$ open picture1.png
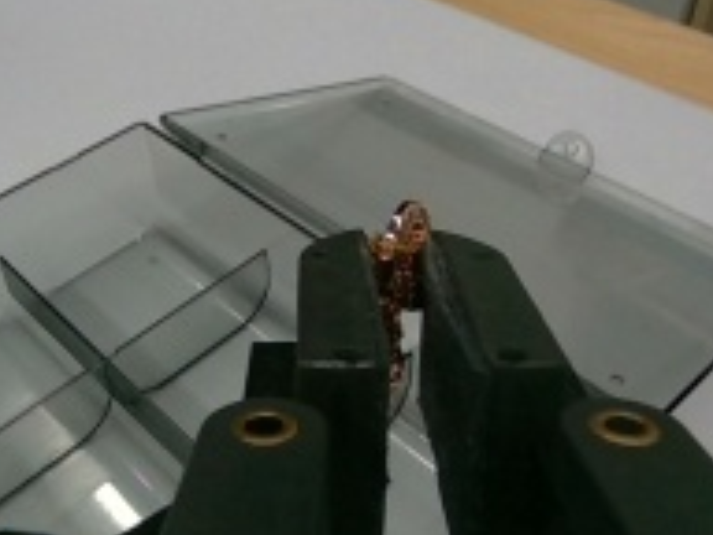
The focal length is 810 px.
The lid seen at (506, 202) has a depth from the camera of 29.4 centimetres.
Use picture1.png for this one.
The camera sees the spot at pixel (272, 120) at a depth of 33.4 centimetres.
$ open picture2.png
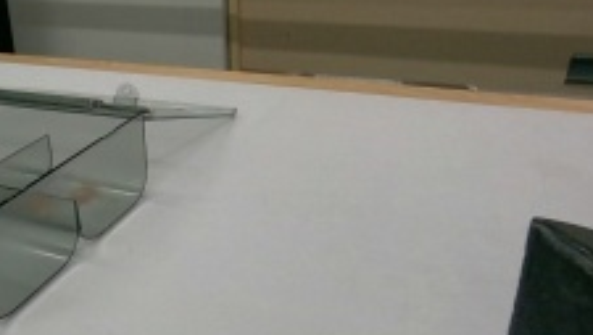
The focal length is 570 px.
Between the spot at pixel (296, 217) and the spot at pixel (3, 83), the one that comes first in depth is the spot at pixel (296, 217).
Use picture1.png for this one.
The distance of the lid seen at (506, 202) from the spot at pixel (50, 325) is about 16.1 centimetres.
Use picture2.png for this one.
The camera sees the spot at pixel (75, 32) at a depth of 157.3 centimetres.
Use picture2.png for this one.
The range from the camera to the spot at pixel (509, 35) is 129.3 centimetres.
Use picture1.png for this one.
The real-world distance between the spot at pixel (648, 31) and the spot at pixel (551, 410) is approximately 38.8 centimetres.
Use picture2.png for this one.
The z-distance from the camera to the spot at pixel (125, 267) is 22.8 centimetres.
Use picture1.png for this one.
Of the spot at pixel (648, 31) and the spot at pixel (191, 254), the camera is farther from the spot at pixel (648, 31).
